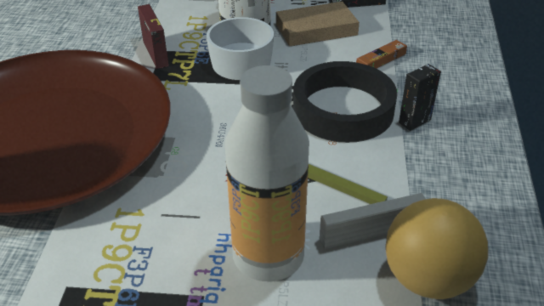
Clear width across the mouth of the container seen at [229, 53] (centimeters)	6.2
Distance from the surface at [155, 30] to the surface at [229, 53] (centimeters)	8.0
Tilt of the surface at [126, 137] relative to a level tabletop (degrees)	0
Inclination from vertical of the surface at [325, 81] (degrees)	0
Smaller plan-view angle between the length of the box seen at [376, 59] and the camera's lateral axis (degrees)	38
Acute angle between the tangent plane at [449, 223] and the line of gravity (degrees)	78
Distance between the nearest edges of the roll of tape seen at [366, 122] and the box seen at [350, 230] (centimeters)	9.6
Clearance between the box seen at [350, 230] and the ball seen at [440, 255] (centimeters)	1.3
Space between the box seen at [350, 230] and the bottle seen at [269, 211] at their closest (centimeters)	1.4
